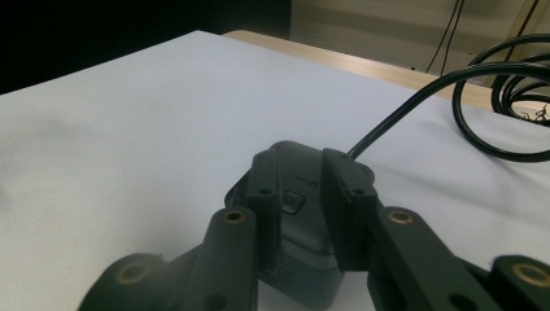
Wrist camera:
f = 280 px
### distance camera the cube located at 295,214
12.4 cm

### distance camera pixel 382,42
132.3 cm

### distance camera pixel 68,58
65.0 cm

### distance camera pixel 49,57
62.1 cm

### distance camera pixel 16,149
26.9 cm

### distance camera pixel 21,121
30.9 cm

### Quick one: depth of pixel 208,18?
95.3 cm

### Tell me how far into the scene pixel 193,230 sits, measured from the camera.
18.9 cm

